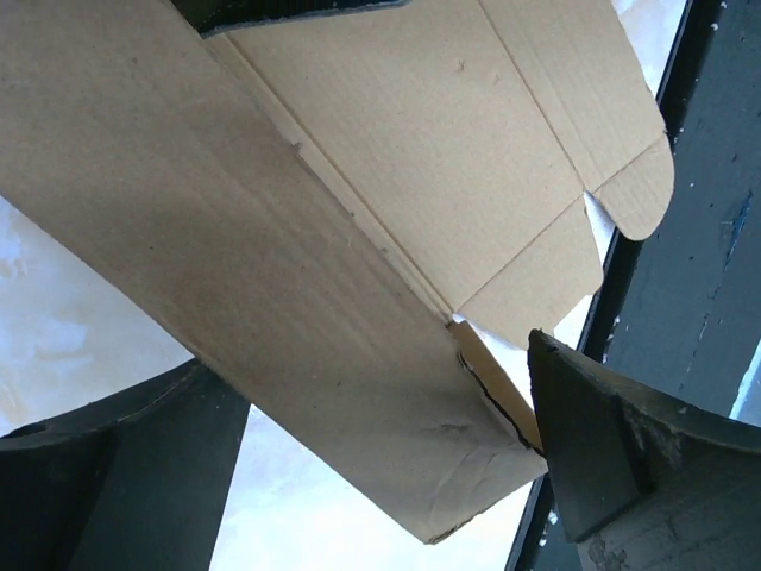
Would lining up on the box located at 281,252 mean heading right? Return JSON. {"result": false}
